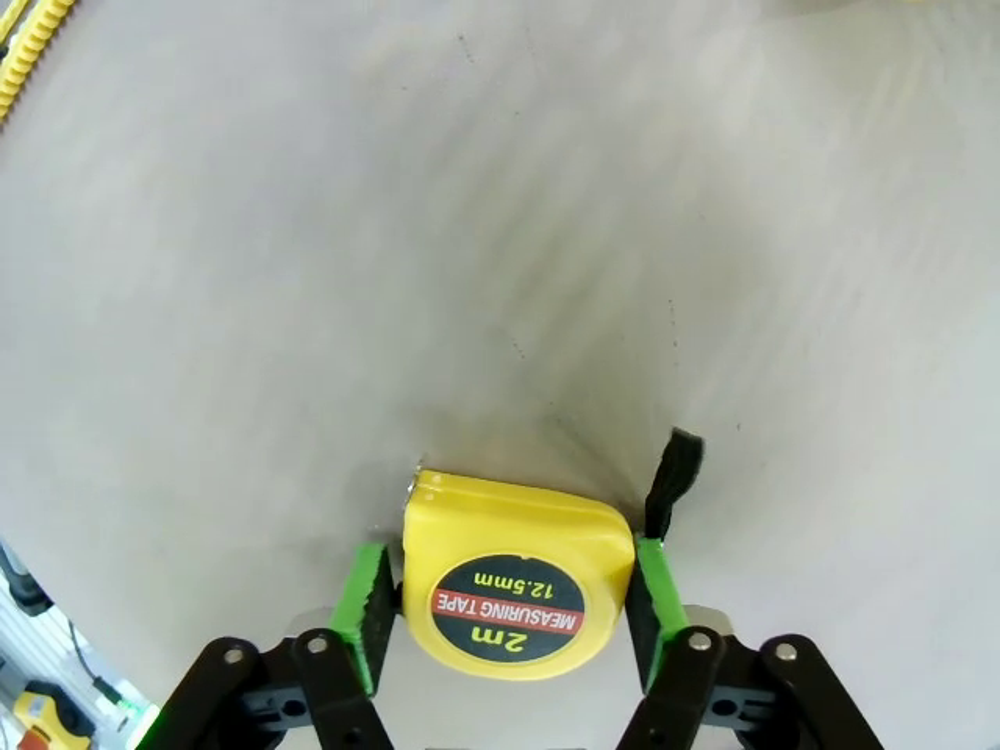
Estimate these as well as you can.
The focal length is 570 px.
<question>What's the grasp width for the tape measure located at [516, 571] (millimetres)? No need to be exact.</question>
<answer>54 millimeters</answer>
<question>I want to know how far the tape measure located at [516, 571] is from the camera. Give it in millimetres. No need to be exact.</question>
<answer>131 millimeters</answer>
